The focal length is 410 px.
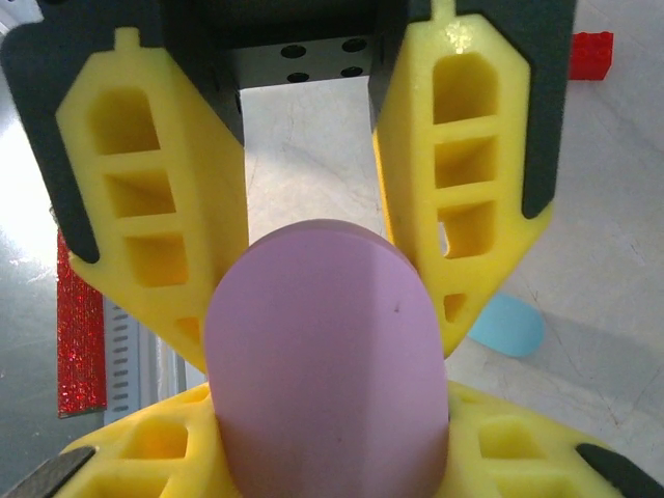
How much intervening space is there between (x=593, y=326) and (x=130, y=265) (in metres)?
0.328

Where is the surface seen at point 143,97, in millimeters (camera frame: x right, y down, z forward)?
(-29, -24, 64)

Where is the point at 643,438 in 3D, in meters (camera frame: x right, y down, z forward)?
(0.213, 0.126, 0.272)

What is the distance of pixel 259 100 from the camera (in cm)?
43.9

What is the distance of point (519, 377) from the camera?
302 mm

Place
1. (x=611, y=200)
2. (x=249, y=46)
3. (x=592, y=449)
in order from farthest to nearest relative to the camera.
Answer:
(x=611, y=200) → (x=249, y=46) → (x=592, y=449)

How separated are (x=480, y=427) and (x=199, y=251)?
57 millimetres

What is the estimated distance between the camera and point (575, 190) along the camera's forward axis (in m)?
0.326

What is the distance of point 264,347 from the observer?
66 mm

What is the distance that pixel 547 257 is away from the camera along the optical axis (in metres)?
0.319

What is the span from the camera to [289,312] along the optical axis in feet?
0.214

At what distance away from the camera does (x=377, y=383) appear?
0.215 feet

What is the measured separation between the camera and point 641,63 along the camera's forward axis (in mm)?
339

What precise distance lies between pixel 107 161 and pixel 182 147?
1.2cm

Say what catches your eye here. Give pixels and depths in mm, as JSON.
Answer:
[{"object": "purple pebble-shaped charging case", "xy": [324, 363], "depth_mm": 66}, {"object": "blue case", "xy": [505, 324], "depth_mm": 291}]

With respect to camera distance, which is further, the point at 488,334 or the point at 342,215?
the point at 342,215

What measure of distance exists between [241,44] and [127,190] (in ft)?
0.162

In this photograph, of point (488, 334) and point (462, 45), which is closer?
point (462, 45)
